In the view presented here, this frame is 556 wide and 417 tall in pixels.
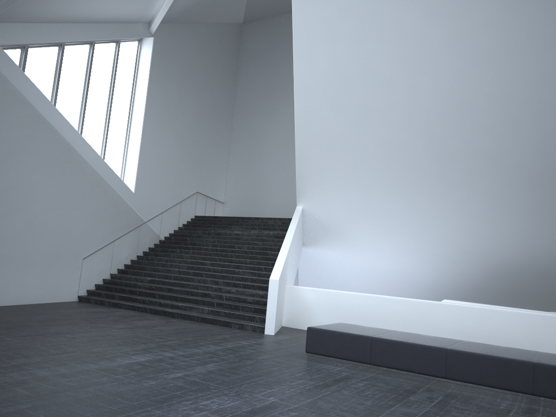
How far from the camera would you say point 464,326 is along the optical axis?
34.5 ft

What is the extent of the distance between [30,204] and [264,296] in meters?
6.55

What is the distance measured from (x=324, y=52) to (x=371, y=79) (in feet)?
4.44

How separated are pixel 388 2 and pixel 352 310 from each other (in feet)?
23.3

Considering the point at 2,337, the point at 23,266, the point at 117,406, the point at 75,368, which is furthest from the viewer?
the point at 23,266

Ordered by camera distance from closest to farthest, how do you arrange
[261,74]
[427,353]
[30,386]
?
[30,386], [427,353], [261,74]

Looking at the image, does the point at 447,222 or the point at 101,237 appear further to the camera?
the point at 101,237

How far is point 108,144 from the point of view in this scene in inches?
652

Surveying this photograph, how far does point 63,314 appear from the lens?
11217 millimetres

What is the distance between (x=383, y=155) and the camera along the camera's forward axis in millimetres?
13171

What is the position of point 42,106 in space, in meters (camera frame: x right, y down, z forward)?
(-6.21, -2.70, 12.70)

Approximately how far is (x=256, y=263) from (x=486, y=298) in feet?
23.5

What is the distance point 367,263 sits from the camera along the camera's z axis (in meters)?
17.0

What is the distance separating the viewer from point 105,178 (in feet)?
50.8

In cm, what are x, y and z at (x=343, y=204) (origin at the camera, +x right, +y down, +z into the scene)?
(213, -13, 1557)

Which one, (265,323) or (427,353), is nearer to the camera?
(427,353)

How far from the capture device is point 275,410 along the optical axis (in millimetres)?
5192

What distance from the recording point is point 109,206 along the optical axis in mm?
15764

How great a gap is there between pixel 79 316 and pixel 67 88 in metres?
7.18

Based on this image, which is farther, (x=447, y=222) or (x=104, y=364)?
(x=447, y=222)

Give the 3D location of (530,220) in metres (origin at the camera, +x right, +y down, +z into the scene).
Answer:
(6.22, 0.30, 11.87)

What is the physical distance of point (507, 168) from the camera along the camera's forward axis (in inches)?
442

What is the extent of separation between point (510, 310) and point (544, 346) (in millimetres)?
902
